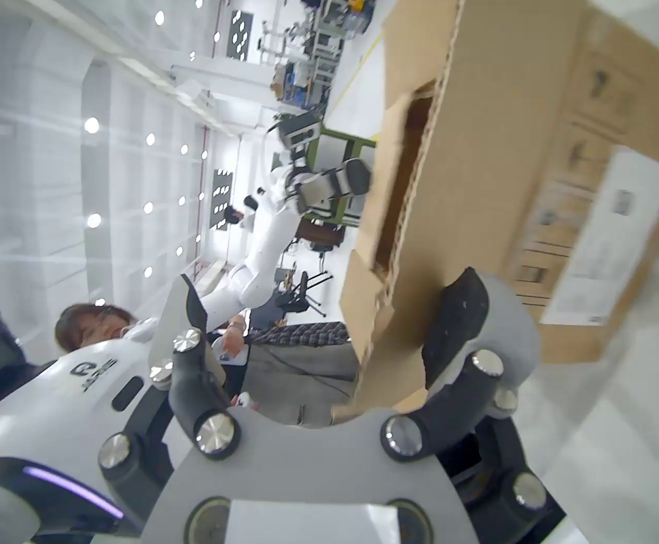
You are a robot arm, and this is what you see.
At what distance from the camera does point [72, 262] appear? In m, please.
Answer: 3.58 m.
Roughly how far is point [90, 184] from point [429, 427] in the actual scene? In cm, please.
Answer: 532 cm.
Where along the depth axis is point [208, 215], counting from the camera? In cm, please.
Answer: 635 cm.
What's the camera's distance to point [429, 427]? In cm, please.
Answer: 6 cm.
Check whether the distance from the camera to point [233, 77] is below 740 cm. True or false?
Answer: True.
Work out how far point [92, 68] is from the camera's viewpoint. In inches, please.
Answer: 125 in.
